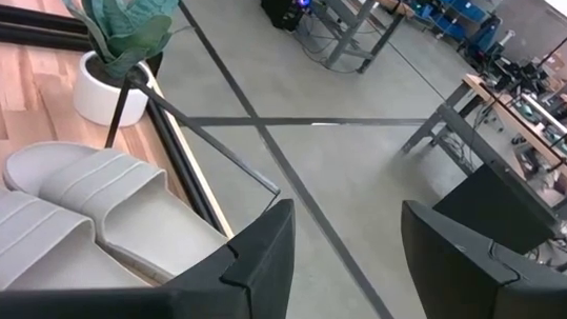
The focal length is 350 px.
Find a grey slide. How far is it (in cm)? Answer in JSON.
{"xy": [98, 182], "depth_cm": 34.4}
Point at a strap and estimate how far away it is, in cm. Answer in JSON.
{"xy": [33, 224], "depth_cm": 28.6}
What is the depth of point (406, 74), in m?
4.84
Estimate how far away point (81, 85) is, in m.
0.49
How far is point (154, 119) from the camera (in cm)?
57.7
